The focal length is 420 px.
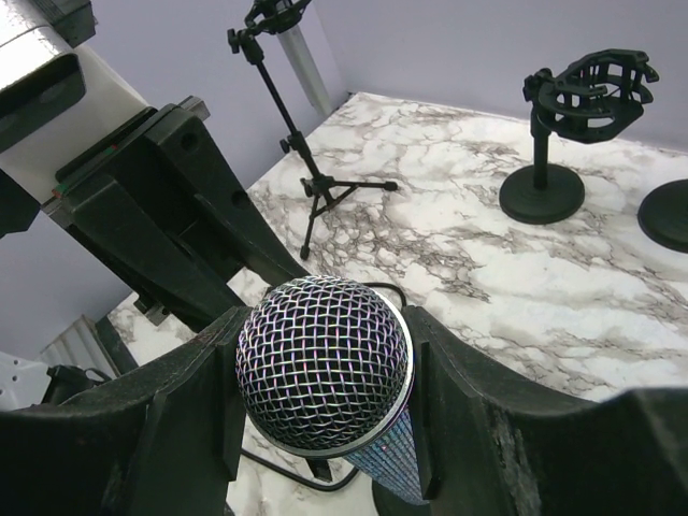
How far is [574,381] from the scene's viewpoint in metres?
0.431

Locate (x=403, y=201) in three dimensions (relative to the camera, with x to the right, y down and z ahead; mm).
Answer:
(92, -95, 684)

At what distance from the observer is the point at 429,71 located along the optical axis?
31.05 inches

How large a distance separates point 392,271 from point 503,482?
54.5cm

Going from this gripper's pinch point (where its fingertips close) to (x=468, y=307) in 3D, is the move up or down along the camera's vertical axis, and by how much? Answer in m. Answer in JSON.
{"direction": "down", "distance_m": 0.040}

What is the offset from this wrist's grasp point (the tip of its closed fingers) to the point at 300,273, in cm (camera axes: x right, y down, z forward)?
(-1.6, -1.3, 4.8)

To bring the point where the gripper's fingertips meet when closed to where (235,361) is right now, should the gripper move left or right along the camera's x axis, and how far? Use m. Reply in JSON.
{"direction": "left", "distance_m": 0.024}

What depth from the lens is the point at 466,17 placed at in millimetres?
657

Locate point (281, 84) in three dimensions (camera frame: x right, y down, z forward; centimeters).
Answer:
(-13.8, -36.9, 88.1)

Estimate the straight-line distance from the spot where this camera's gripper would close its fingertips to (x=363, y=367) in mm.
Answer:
48

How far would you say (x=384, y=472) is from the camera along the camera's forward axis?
172 millimetres

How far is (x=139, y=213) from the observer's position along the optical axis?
164 mm

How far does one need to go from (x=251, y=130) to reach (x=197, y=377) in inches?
33.64

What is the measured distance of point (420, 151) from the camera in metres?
0.751

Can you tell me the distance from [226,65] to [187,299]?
0.742 m

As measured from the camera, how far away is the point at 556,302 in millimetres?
490

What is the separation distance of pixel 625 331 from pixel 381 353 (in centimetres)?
44.7

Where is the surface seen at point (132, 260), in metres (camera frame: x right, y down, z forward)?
(-0.084, 0.000, 0.165)

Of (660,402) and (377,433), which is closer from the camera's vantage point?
(660,402)

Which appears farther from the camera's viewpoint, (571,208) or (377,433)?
(571,208)

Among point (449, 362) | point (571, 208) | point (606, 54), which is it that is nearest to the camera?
point (449, 362)

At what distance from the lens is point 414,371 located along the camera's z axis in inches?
4.44

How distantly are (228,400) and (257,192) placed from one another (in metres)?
0.770

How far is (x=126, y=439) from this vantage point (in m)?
0.060

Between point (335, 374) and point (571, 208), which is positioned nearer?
point (335, 374)

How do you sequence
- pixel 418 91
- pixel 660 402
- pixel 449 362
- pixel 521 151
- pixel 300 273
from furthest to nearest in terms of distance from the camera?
pixel 418 91, pixel 521 151, pixel 300 273, pixel 449 362, pixel 660 402

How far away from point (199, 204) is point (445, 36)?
2.227 feet
